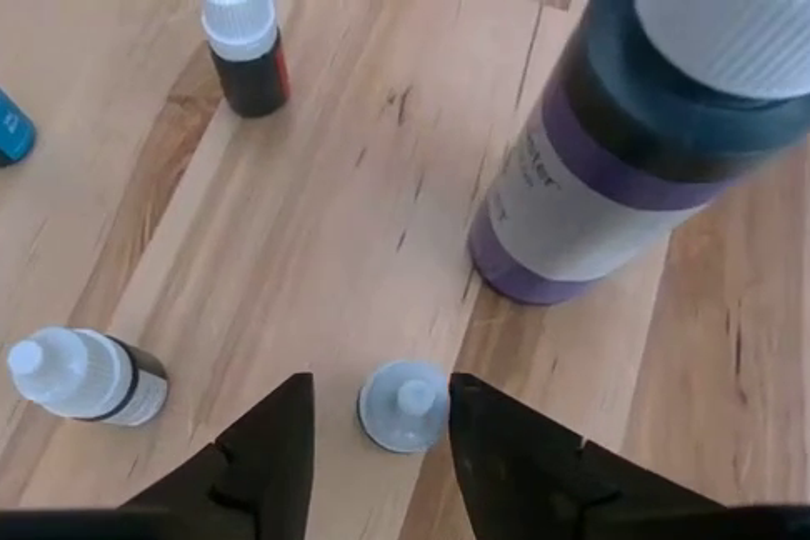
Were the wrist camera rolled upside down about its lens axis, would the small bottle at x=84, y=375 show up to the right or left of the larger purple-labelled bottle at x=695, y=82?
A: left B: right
B
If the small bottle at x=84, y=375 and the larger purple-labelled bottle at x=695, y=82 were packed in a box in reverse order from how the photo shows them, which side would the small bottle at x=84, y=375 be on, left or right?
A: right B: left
A
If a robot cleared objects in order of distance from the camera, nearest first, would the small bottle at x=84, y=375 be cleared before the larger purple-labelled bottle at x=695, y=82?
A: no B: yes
A
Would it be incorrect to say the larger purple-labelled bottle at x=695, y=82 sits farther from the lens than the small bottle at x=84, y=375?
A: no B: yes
B
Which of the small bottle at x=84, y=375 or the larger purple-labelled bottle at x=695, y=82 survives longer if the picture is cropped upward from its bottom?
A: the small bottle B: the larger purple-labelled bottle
B
